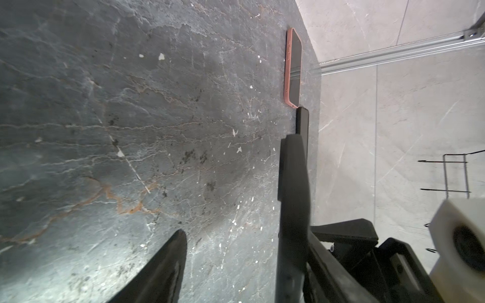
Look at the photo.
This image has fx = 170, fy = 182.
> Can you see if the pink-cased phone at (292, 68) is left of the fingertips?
nope
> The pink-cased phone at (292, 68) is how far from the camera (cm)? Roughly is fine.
Somewhere near 36 cm.
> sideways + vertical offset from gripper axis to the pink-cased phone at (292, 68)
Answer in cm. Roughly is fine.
It's 11 cm to the right and 6 cm up.
